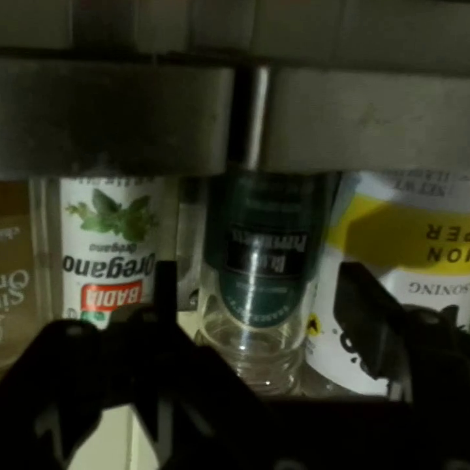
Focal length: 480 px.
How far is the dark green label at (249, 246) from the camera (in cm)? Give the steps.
True size ~ 3.9 cm
Edge pixels: (205, 242), (318, 253)
Size in pixels = sqrt((318 - 205)**2 + (253 - 242)**2) = 114 px
Distance = focal length * true size / size in pixels = 480 * 3.9 / 114 = 16.4 cm
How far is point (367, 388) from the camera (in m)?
0.19
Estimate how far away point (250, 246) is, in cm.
16.0
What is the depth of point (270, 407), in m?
0.09
